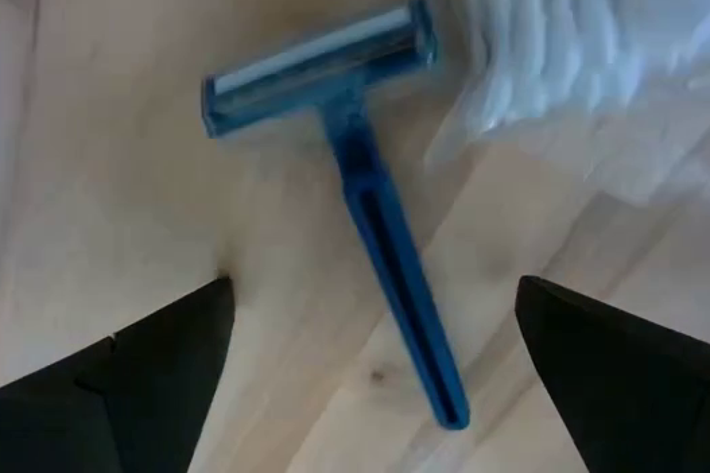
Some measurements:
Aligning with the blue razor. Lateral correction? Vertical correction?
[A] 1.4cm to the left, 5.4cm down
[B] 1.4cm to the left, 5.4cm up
B
